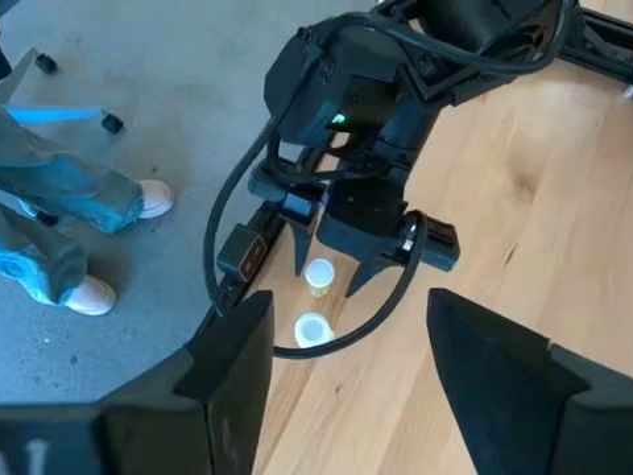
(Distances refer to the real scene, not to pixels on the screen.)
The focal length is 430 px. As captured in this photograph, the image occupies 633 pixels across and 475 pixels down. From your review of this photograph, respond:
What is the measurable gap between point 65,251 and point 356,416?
3.249ft

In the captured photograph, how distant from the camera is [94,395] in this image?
46.59 inches

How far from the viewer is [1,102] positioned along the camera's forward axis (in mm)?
1479

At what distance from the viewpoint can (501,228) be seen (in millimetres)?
474

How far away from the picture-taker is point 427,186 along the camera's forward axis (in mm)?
493

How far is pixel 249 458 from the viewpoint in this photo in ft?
0.254

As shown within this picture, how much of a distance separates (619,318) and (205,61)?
5.060 feet

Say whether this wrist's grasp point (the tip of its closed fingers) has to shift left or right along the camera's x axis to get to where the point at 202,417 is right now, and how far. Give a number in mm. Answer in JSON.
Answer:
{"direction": "left", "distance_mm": 23}

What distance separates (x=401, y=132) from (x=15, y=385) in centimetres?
138.2

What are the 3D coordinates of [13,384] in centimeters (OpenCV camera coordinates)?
(-87.4, 42.4, 119.4)

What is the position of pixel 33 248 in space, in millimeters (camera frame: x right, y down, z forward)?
(-685, 27, 1002)

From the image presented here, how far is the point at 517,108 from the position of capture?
1.727ft

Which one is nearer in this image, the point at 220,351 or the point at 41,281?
the point at 220,351

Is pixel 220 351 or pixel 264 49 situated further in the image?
pixel 264 49

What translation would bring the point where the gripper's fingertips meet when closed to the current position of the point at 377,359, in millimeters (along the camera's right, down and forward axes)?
(53, 105, 318)

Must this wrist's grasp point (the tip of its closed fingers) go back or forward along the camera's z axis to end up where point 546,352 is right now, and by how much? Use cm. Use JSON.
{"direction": "back", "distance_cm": 4.0}

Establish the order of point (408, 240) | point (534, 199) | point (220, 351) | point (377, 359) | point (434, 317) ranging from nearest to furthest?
1. point (220, 351)
2. point (434, 317)
3. point (408, 240)
4. point (377, 359)
5. point (534, 199)

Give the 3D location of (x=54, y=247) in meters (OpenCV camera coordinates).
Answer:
(-0.676, 0.025, 1.070)

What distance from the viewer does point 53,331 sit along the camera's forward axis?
1.242m

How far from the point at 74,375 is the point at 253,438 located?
4.470 ft

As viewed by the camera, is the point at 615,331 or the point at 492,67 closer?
the point at 492,67

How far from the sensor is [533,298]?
447mm

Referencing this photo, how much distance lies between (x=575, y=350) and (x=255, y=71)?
1.426m

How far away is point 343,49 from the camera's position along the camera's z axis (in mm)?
243

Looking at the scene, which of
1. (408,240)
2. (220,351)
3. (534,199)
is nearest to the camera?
(220,351)

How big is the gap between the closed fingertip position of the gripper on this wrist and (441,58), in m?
0.198

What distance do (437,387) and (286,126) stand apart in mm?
296
